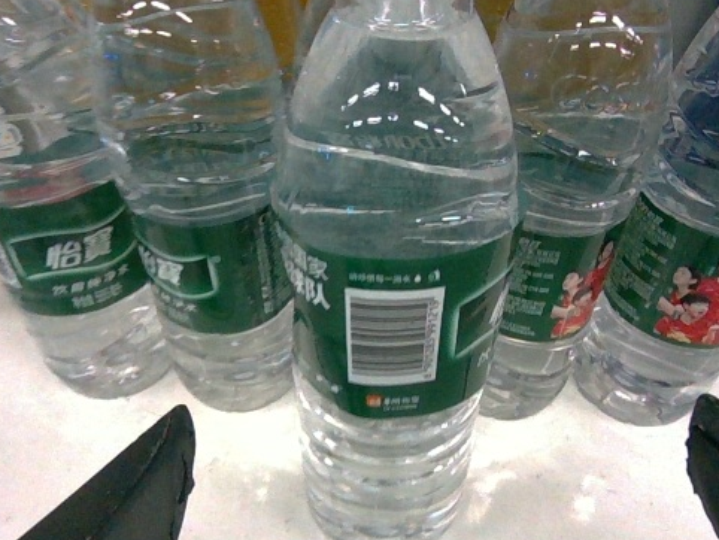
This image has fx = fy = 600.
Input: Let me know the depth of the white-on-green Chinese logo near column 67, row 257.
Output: 233 mm.
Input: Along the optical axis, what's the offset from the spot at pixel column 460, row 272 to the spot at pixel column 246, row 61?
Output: 67 mm.
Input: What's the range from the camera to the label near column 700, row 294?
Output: 218 mm.
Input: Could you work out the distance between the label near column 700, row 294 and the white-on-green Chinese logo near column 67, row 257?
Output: 241 mm.
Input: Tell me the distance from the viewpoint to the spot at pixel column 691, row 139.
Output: 197 mm.
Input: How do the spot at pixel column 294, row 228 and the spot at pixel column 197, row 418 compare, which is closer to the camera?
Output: The spot at pixel column 294, row 228.
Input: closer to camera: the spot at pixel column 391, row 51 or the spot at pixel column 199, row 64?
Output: The spot at pixel column 391, row 51.
